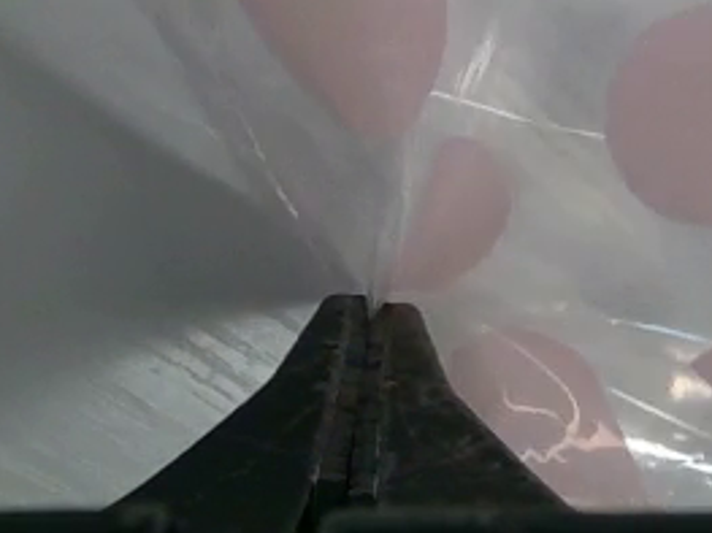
**Question:** From this vantage point, how far off is the surface at 642,77?
**Answer:** roughly 0.136 m

**Question:** From this vantage point, how far off is the surface at 618,520?
**Answer:** roughly 0.035 m

**Question:** From this vantage point, how far off is the surface at 337,274?
**Answer:** roughly 0.147 m

**Question:** From this vantage point, how far off is the surface at 201,90?
**Answer:** roughly 0.132 m

**Question:** From this vantage point, how far off is the surface at 190,217?
**Answer:** roughly 0.140 m

**Question:** From this vantage point, how far off is the surface at 466,347?
**Answer:** roughly 0.150 m

